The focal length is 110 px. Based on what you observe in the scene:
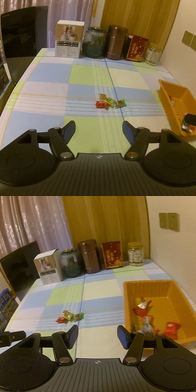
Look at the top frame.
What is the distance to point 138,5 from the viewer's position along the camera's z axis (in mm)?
465

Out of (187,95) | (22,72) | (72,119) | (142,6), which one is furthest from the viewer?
(22,72)

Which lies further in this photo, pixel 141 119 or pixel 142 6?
pixel 142 6

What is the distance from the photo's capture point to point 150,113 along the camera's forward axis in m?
0.366

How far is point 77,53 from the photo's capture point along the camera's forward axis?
535 mm

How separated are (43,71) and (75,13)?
3.563 feet

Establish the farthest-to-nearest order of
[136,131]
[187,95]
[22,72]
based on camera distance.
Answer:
1. [22,72]
2. [187,95]
3. [136,131]

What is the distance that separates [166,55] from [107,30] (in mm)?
468

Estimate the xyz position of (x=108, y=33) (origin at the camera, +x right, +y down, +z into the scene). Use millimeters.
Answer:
(55, -347, 534)

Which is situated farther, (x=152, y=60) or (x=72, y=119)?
(x=152, y=60)

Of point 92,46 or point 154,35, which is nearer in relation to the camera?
point 92,46

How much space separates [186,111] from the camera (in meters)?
0.401

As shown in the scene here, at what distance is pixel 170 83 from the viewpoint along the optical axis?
0.424 m

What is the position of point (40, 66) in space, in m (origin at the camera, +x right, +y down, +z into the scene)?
(-0.260, -0.139, 0.453)

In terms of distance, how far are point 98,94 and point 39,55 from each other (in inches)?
16.19

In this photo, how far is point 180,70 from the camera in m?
0.557

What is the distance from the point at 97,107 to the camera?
1.150 ft

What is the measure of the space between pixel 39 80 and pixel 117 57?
44.0 centimetres

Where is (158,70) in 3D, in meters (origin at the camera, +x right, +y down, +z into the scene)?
(0.392, -0.174, 0.640)

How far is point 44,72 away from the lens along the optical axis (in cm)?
42.6

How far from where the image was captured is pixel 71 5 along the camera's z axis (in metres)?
0.983

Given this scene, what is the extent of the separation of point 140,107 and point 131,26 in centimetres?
50.7

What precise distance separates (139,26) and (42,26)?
0.675m
